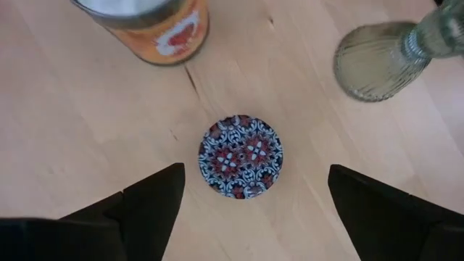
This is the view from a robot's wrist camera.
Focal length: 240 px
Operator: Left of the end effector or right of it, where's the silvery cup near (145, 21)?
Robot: Left
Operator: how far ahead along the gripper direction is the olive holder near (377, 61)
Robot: 95 millimeters
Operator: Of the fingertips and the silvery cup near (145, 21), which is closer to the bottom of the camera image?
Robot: The fingertips
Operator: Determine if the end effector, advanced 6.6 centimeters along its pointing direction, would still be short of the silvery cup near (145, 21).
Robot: Nope
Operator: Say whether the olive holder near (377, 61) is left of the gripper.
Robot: Nope
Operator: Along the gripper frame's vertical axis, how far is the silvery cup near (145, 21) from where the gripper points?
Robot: Up 69 millimeters
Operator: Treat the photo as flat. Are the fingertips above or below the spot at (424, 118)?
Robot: Below
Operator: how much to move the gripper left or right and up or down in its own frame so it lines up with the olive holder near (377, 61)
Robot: Right 102 millimeters and up 45 millimeters
